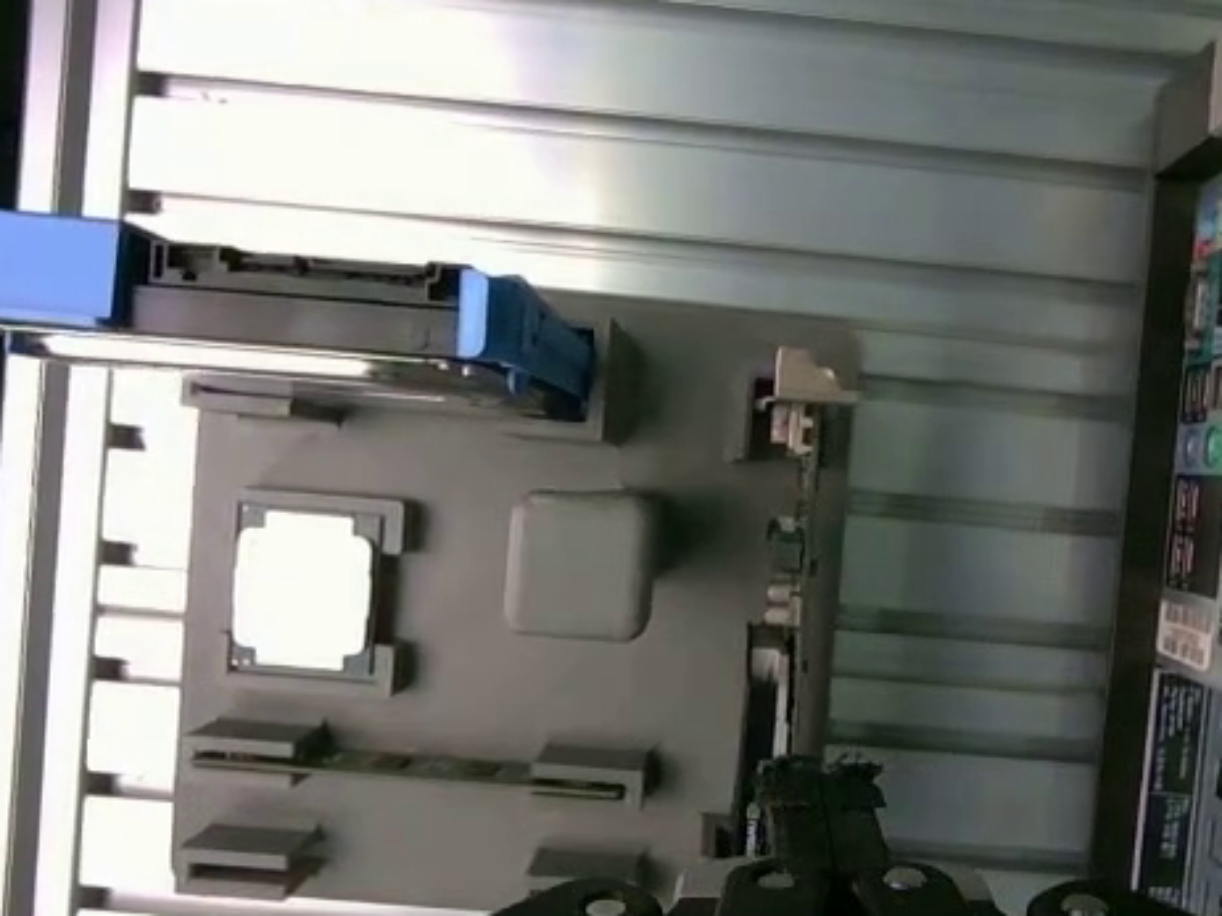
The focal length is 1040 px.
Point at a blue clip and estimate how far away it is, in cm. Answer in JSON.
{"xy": [513, 333], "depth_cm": 20.0}
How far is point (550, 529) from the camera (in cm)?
20.9
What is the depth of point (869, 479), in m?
0.355
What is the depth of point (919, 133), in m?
0.351
